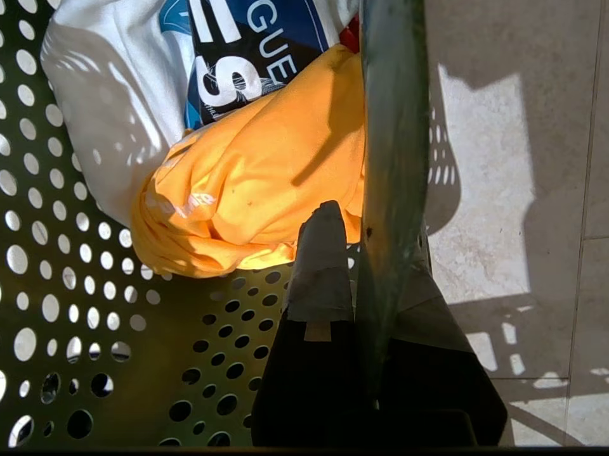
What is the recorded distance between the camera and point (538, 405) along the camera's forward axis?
526mm

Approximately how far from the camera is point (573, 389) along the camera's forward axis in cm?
50.2

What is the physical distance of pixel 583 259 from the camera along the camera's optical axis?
1.378 feet

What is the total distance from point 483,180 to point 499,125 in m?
0.054

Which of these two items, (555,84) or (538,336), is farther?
(538,336)

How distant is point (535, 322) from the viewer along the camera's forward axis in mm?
465

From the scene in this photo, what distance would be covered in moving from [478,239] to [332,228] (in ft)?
1.162

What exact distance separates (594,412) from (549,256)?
256mm

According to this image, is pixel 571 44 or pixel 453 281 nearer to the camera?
pixel 571 44

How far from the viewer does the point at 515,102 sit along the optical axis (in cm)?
35.9

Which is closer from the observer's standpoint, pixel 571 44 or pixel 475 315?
pixel 571 44

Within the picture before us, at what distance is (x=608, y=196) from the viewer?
384 millimetres

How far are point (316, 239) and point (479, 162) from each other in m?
0.325

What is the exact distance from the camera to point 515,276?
17.41 inches

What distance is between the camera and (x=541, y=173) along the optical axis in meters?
0.385

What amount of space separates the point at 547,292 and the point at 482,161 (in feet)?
0.584

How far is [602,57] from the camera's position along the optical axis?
331mm

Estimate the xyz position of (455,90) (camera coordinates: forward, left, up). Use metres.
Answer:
(0.362, -0.136, 0.124)

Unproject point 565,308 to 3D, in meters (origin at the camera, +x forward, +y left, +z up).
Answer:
(0.451, -0.297, -0.092)

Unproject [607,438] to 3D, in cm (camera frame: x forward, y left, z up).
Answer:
(53.0, -40.9, -28.4)

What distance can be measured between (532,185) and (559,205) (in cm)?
3.6
